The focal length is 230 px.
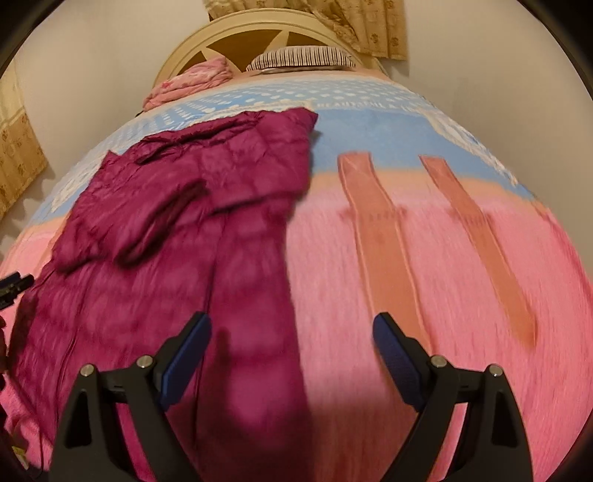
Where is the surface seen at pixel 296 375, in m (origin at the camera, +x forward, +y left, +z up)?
(0.111, -0.004, -0.067)

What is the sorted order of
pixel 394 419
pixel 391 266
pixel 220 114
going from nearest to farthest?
1. pixel 394 419
2. pixel 391 266
3. pixel 220 114

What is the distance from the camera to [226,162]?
0.25m

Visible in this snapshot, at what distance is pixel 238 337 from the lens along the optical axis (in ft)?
0.40

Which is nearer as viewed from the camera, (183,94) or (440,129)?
(440,129)

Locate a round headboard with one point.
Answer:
[259, 33]

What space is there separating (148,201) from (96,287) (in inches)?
3.86

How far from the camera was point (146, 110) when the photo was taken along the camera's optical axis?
104.3 centimetres

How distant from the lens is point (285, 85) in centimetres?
67.2

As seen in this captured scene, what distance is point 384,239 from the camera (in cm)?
17.5

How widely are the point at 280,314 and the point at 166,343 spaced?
0.07 m

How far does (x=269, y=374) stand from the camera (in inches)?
4.33

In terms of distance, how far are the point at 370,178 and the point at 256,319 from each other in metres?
0.20

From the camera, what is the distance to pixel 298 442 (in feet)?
0.28

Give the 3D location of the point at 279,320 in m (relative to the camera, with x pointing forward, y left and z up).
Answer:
(0.132, 0.006, -0.041)

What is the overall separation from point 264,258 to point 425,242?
0.13 m

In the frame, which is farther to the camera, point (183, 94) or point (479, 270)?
point (183, 94)

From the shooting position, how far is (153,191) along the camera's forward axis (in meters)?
0.18
